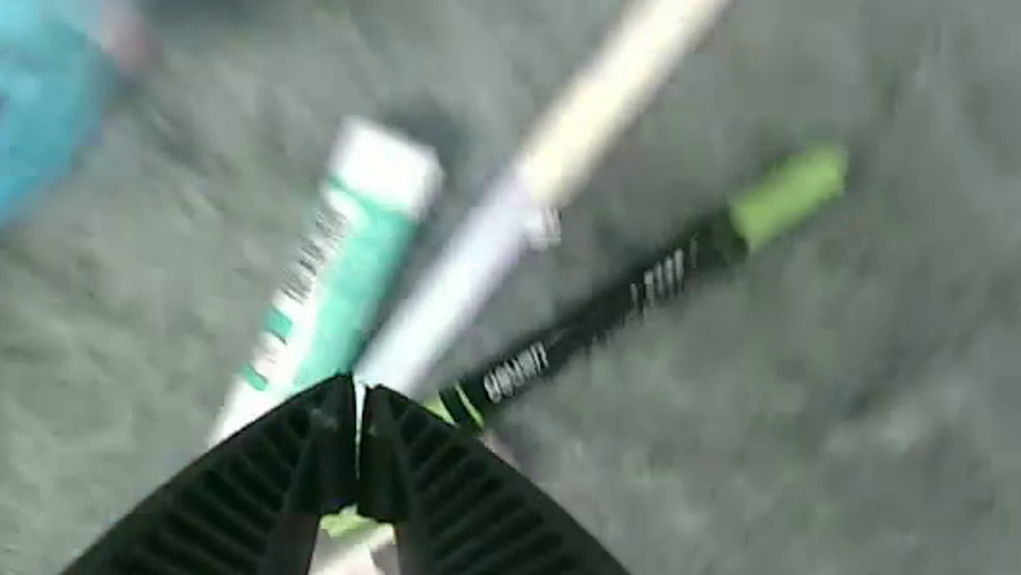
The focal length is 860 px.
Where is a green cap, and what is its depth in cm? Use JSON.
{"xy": [811, 181], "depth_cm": 18.8}
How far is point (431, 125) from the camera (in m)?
0.19
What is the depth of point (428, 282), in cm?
18.9
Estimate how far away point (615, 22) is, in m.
0.18
